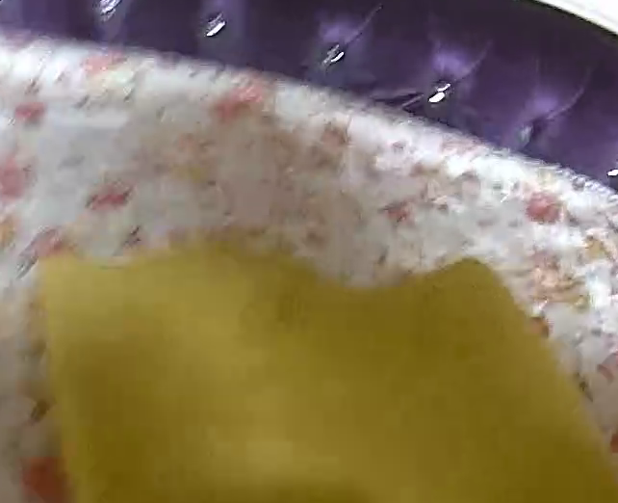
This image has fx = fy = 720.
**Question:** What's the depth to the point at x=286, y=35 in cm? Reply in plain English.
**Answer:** The camera is 61.1 centimetres from the point at x=286, y=35.

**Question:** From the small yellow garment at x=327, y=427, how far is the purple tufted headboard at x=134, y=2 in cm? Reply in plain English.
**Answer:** 48.9 centimetres

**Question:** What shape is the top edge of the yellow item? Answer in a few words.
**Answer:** Wavy, with a dip

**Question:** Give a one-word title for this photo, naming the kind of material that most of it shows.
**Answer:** Fabric

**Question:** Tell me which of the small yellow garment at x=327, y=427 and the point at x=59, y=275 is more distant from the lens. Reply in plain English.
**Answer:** The point at x=59, y=275 is further away.

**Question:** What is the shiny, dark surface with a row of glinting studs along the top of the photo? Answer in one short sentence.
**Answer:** It looks like a tufted, padded headboard.

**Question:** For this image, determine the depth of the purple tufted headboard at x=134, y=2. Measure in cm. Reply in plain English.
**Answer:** The camera is 60.4 centimetres from the purple tufted headboard at x=134, y=2.

